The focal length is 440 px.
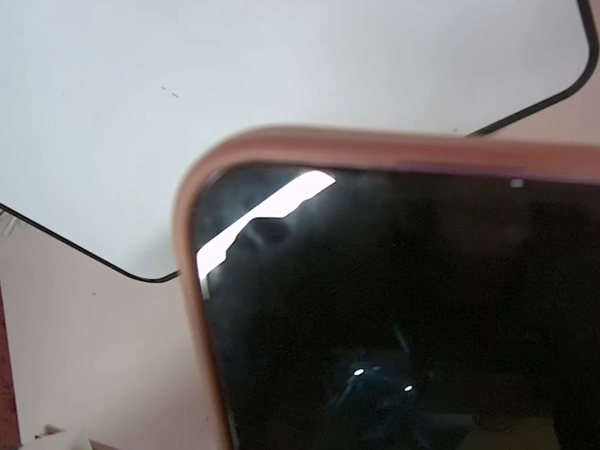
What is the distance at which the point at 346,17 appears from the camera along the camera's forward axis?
0.776 ft

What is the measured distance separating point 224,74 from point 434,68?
0.386 ft

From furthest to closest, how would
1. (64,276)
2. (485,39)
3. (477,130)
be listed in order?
(64,276), (477,130), (485,39)

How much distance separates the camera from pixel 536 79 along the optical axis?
0.232m

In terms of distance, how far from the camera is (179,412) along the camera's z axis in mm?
513

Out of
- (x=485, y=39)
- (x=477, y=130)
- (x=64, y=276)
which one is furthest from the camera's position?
(x=64, y=276)

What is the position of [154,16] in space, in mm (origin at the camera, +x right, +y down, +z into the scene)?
(-67, -96, 262)

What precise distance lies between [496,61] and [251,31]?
13.0 centimetres

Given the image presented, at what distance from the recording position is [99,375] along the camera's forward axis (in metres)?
0.618

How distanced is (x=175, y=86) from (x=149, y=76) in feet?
0.044

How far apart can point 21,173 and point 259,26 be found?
0.216 m

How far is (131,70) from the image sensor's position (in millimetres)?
290

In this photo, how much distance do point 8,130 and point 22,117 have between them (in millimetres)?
19

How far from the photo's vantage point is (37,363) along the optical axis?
0.717m

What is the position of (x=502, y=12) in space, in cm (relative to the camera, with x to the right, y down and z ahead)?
(10.1, -10.0, 21.3)

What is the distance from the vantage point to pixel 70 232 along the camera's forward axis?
1.385 ft

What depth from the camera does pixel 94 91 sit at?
1.005ft

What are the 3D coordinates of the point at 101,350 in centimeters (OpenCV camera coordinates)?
(-22.9, 14.7, 61.8)

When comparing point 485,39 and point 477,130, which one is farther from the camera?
point 477,130

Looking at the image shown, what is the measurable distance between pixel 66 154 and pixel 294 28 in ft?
0.613

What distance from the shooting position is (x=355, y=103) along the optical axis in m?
0.271
